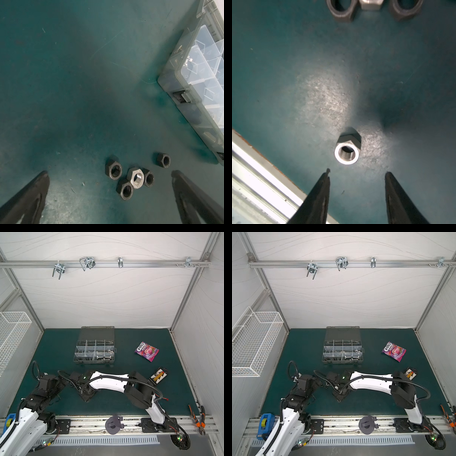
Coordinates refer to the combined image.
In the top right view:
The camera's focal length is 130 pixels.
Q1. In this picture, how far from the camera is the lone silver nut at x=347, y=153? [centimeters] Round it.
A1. 13cm

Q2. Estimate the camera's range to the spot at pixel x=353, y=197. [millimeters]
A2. 154mm

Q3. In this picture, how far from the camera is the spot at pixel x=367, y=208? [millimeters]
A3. 156mm

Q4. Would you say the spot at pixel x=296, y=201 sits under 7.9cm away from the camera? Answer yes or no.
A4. no

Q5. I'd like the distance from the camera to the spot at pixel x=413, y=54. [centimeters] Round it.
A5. 10cm

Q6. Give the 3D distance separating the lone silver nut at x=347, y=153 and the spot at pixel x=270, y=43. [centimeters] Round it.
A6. 12cm

